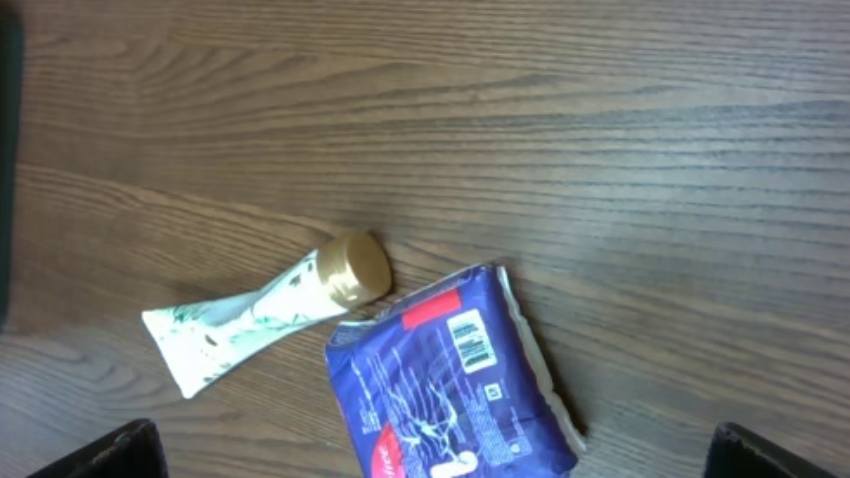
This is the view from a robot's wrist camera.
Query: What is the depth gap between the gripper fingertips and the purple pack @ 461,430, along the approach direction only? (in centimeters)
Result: 17 centimeters
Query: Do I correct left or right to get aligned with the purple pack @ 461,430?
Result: right
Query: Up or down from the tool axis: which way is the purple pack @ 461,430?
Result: down
